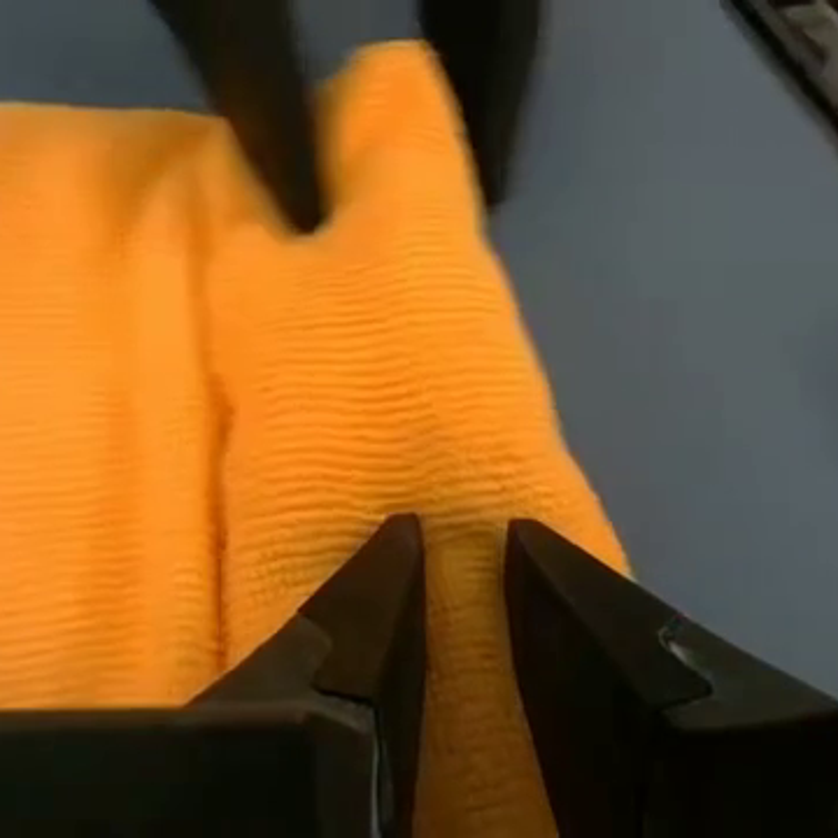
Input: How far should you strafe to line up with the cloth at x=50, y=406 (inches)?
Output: 2.7 in to the left.
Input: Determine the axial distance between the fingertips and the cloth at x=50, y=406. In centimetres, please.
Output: 2.5 cm.
